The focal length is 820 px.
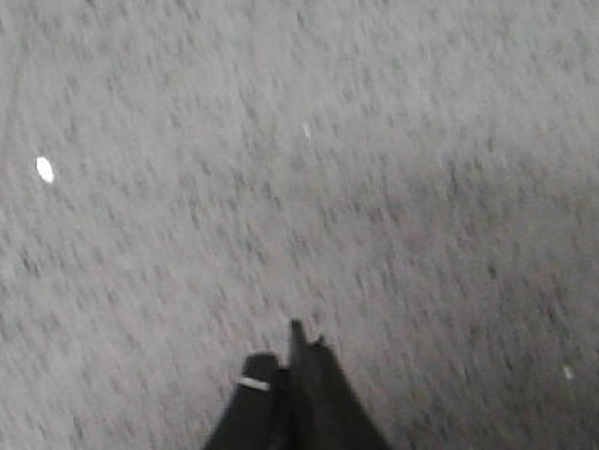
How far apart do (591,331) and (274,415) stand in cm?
18.4

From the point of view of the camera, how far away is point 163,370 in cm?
24.7

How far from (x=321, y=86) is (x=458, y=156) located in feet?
0.164

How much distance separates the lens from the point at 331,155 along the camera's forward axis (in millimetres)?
265

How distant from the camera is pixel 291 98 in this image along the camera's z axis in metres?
0.269

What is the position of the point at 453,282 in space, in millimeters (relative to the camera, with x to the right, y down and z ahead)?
(47, 18, 257)

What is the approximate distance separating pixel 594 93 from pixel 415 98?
0.059 metres

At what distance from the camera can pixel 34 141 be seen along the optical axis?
10.31 inches

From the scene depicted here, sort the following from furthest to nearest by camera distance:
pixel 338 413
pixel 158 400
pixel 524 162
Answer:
pixel 524 162 → pixel 158 400 → pixel 338 413

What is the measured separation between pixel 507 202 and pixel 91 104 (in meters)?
0.137

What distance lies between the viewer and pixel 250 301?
0.830 ft

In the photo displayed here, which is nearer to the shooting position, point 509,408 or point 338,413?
point 338,413

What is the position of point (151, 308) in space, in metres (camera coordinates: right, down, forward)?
(-0.045, 0.025, 0.251)

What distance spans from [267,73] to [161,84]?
0.035m

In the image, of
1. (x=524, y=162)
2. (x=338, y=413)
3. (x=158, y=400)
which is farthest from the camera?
(x=524, y=162)

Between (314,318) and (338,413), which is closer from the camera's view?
(338,413)

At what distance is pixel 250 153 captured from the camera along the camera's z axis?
264 millimetres

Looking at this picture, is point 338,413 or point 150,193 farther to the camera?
point 150,193

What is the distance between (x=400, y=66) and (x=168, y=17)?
0.079 metres

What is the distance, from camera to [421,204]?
26.2 centimetres

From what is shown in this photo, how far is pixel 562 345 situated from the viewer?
0.254m

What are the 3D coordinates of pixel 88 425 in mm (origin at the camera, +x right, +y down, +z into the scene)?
(-62, 58, 243)

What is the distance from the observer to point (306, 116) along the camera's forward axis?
267mm
